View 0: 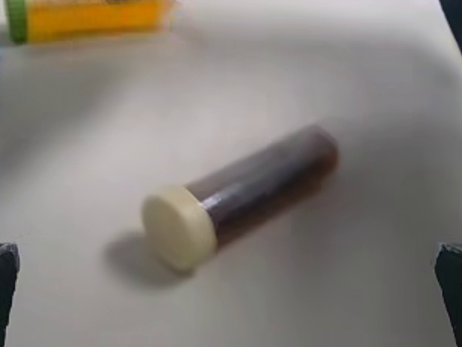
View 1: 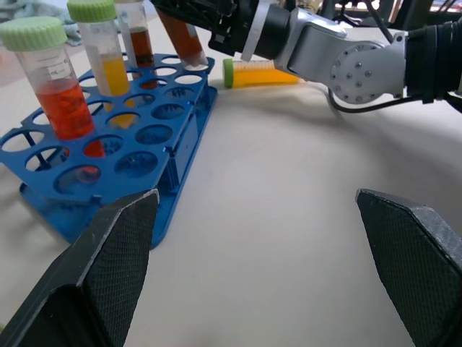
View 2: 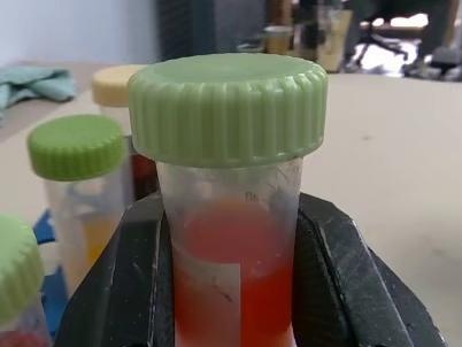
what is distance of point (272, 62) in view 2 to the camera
7.6 cm
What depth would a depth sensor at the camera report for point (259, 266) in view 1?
17.3 cm
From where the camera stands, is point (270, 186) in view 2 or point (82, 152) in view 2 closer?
Point (270, 186) in view 2
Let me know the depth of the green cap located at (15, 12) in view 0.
37.1 cm
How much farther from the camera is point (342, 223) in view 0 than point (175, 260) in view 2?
19.9 cm
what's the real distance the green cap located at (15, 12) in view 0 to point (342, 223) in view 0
23.9 cm
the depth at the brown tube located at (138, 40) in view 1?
29.7 cm
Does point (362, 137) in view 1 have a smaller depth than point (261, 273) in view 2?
No
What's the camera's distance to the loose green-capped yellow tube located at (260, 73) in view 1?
37.1 cm
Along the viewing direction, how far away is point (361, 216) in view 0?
28.5 cm
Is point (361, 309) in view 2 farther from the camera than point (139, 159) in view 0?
No
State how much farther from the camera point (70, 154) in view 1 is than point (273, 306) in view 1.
4.0 cm
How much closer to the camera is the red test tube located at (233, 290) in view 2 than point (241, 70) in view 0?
30.8 cm
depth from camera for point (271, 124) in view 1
30.2 cm
